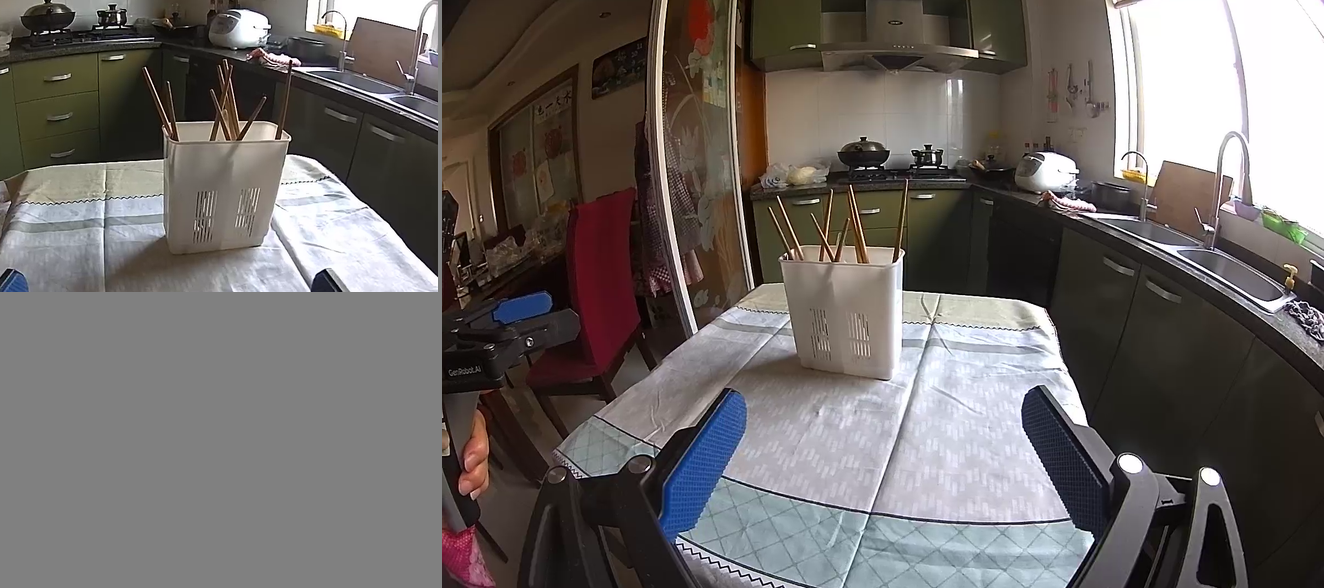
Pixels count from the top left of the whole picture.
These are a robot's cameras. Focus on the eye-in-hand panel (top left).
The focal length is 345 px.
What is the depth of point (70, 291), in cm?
37.0
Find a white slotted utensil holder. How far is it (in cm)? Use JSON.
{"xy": [225, 187], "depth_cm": 39.1}
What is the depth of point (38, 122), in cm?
174.7
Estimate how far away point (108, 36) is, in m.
1.91
